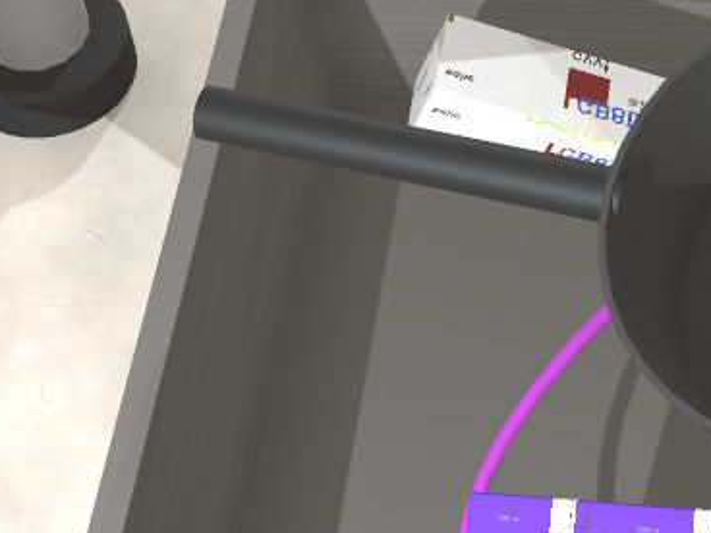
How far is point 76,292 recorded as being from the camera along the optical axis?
3.415 feet

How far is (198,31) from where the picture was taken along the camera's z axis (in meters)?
1.143

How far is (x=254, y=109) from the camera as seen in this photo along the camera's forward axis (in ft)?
2.639

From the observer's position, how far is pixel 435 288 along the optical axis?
3.325 ft

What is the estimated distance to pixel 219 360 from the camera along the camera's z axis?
0.882 m

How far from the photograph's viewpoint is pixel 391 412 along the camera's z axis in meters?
0.972

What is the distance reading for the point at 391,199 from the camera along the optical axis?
1051mm

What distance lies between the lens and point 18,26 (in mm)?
1064
